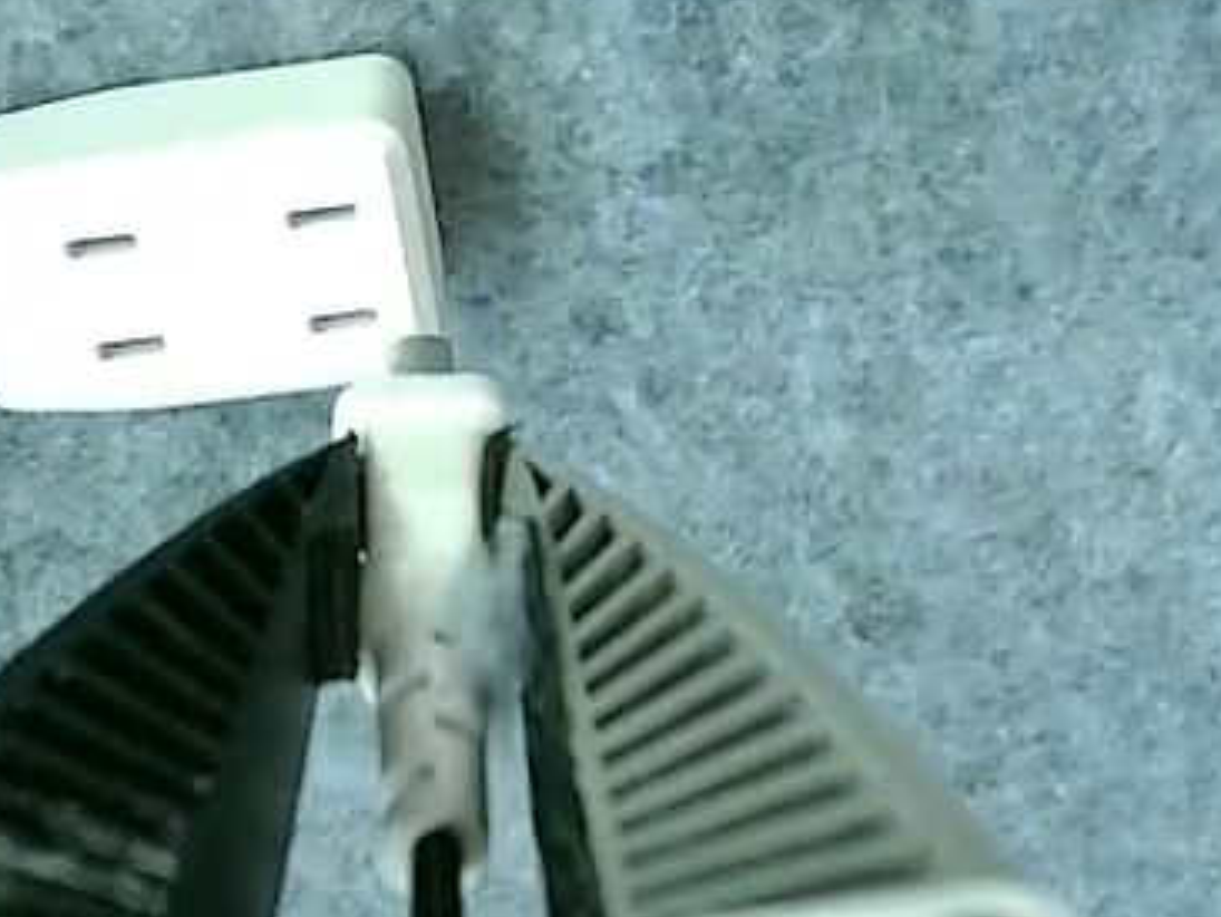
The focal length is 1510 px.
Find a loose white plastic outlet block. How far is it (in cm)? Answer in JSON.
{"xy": [189, 242], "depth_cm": 14.7}
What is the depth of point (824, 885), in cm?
8.1
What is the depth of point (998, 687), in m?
0.208
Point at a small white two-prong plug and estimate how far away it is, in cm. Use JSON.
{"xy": [433, 607], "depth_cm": 12.1}
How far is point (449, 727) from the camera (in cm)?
11.6
